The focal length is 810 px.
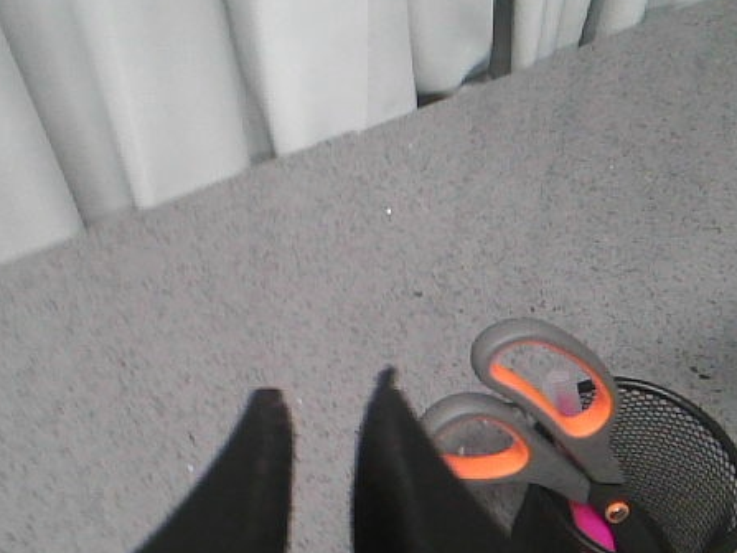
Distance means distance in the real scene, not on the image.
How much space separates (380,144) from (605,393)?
36.2 centimetres

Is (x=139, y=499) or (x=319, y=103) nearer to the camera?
(x=139, y=499)

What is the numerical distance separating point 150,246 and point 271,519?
0.495 metres

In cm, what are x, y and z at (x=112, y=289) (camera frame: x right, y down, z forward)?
(-16.8, 0.9, 53.0)

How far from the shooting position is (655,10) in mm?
789

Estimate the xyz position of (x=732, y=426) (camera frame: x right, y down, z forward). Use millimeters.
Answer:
(204, 83, 479)

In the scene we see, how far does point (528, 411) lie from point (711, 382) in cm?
23.4

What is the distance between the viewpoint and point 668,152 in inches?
25.04

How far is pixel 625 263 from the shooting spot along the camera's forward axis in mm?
560

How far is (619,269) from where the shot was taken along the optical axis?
55.7 centimetres

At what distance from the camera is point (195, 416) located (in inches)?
18.57

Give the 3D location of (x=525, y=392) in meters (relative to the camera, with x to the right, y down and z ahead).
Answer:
(0.057, 0.042, 0.304)

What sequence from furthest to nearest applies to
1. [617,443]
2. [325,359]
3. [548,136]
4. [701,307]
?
1. [548,136]
2. [701,307]
3. [325,359]
4. [617,443]

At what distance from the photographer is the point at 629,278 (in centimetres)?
55.2

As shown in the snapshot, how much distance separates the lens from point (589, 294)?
0.542 meters

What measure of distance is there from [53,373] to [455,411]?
0.945 feet

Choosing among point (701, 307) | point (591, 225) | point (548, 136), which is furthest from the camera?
point (548, 136)

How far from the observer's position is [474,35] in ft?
2.288

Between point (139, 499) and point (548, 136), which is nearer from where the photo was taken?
point (139, 499)

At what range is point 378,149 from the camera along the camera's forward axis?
0.630 metres

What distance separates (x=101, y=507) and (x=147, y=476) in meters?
0.028

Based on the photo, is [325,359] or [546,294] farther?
[546,294]

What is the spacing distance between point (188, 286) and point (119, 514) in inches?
6.14
